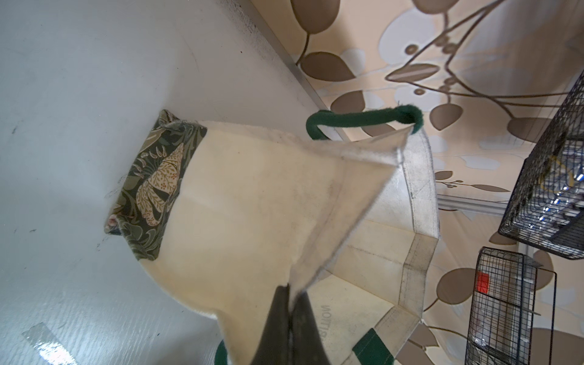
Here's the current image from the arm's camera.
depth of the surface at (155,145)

approx. 21.0 cm

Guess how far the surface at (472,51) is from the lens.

approx. 26.4 cm

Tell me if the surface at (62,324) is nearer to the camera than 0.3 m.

yes

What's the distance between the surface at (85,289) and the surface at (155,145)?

approx. 14.0 cm

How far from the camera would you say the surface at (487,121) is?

approx. 36.2 cm

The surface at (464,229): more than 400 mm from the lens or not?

yes

